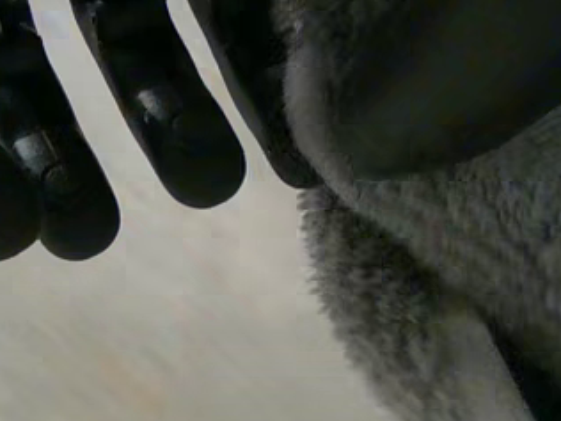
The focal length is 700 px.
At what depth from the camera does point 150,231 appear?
72.3 centimetres

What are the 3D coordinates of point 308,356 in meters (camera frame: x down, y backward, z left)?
(0.129, -0.615, -0.024)

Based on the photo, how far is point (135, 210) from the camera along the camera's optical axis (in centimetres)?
74.5

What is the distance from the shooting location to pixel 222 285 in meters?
0.670

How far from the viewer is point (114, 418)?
2.092 ft

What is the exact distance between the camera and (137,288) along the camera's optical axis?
69.6 centimetres

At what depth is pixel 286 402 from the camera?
0.601 metres

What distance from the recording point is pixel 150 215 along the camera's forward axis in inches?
28.89

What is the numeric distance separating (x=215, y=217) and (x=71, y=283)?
172 mm

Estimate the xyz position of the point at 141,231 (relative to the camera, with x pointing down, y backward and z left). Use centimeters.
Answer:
(2.3, -72.8, 14.8)

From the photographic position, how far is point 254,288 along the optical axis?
2.165 ft

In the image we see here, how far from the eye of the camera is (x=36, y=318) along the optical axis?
0.715 metres

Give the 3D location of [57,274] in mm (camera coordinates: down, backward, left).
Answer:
(69, -734, 242)
